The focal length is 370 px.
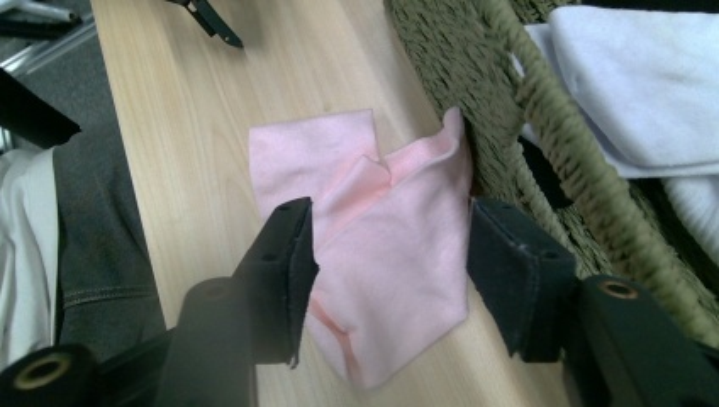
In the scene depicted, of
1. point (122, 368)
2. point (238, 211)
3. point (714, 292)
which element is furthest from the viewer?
point (238, 211)

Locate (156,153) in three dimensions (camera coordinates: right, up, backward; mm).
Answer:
(-146, 36, -265)

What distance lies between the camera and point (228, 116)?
0.261m

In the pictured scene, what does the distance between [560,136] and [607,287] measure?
0.051 meters

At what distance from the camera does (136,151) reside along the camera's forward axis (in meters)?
0.269

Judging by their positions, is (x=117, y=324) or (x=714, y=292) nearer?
(x=714, y=292)

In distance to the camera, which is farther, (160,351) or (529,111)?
(529,111)

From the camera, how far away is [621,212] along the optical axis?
0.092 metres

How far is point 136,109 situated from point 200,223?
4.33 inches

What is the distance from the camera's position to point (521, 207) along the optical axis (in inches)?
6.04

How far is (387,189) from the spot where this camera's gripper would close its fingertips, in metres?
0.095

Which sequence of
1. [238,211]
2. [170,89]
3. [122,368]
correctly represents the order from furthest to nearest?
[170,89] > [238,211] > [122,368]

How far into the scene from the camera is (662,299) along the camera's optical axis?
9.1 cm

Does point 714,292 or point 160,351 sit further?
point 714,292

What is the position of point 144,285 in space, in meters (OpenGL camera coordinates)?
(-0.199, -0.077, -0.340)

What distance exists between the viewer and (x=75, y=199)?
0.345 meters

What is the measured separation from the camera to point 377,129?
23.6 cm

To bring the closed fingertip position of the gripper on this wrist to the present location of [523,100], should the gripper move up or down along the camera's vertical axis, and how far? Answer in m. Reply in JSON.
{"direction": "up", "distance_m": 0.039}

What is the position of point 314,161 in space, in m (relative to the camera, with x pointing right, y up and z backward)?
(-0.026, 0.024, -0.218)

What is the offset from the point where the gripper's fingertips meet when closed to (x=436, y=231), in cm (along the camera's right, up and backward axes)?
(3.3, -0.9, -8.6)

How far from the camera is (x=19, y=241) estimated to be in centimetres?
31.7

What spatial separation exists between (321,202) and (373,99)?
0.079 m

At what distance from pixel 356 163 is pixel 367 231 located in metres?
0.040

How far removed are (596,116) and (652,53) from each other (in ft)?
0.129

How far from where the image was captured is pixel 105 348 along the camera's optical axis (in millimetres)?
319

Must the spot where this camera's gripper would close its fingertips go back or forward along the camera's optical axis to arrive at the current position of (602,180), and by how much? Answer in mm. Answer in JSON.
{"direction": "back", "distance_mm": 17}

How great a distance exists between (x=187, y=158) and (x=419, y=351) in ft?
0.656
